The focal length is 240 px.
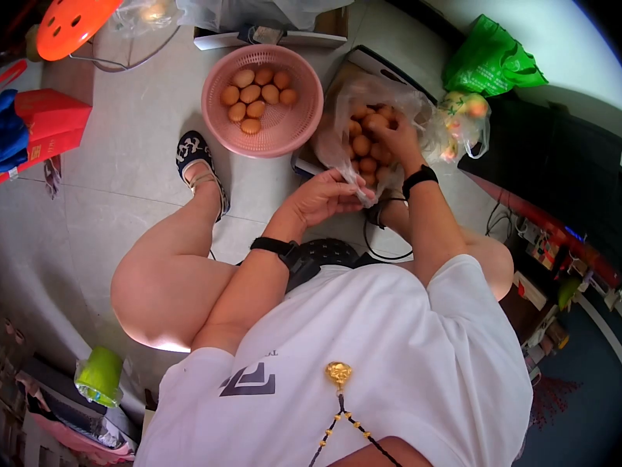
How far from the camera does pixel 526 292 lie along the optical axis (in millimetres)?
808

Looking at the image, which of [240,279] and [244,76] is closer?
[240,279]

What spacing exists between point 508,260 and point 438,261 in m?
0.18

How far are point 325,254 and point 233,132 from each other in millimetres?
408

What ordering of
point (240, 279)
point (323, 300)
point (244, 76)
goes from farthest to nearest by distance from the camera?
point (244, 76) → point (240, 279) → point (323, 300)

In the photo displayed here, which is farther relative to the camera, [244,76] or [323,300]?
[244,76]

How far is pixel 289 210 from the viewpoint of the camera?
37.8 centimetres

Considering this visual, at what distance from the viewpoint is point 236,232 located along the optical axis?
662 mm

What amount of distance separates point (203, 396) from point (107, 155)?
0.67 m

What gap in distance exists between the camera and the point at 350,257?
698 millimetres

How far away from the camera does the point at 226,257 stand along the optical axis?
2.179 feet

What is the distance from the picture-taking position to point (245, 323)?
26.4cm

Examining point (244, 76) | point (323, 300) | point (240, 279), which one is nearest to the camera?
point (323, 300)

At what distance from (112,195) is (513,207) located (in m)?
1.59

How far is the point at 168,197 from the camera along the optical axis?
590mm

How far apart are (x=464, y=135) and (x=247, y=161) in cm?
63.0

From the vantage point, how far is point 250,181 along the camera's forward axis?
24.67 inches

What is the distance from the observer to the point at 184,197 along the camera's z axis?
23.78 inches

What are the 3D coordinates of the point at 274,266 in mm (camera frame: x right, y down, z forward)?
(-52, 46, 336)

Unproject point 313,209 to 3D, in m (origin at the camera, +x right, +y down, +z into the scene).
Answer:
(0.003, -0.039, 0.384)

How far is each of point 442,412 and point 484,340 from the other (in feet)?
0.24

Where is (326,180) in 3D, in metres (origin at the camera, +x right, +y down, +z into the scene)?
(0.027, -0.089, 0.397)
